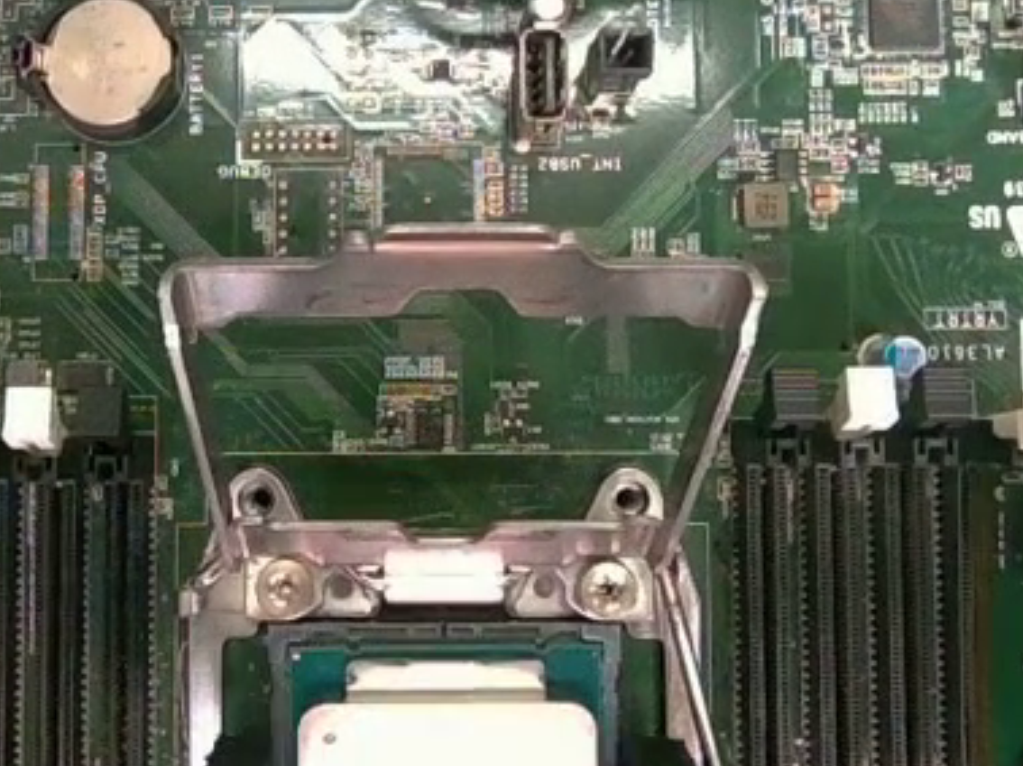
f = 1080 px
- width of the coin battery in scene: 2.2 cm.
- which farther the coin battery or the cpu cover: The coin battery.
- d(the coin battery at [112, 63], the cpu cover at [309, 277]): 7.2 cm.
